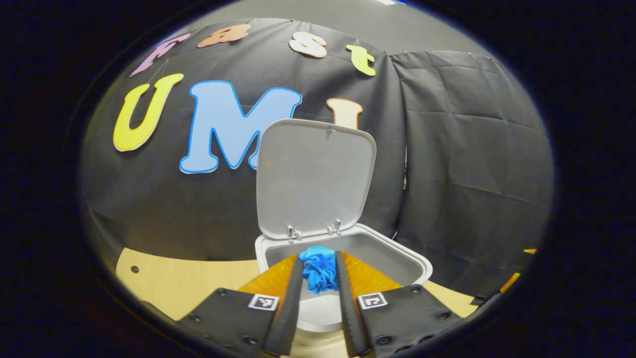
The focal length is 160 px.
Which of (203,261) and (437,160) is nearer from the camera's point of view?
(203,261)

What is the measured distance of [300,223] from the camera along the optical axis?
0.27 metres

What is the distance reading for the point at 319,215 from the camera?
28.1 centimetres

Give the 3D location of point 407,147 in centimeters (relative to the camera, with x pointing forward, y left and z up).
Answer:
(75.7, -50.1, 21.8)

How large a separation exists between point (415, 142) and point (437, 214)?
17.42 inches

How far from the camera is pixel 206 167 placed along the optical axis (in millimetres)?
400

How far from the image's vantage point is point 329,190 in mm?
274

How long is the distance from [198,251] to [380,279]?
0.62 meters

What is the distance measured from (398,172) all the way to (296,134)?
0.71m

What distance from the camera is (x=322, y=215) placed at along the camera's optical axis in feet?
0.93

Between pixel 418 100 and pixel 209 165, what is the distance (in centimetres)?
104.4

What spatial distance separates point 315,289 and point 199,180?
47.4cm

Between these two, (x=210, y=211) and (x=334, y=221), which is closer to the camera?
(x=334, y=221)

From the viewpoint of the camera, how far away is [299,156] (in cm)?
22.9

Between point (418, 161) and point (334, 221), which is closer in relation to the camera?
point (334, 221)

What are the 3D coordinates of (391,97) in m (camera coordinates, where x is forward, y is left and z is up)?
(0.679, -0.409, 0.520)

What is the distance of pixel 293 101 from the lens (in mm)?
489

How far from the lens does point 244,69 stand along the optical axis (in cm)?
36.9

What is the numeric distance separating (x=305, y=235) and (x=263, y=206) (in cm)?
10.2

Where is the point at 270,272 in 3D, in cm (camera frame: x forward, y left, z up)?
(9.3, 3.3, -7.3)

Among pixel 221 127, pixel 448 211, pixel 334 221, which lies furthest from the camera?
pixel 448 211

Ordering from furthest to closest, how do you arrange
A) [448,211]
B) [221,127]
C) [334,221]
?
[448,211] > [221,127] > [334,221]

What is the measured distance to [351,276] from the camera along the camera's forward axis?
0.09 m
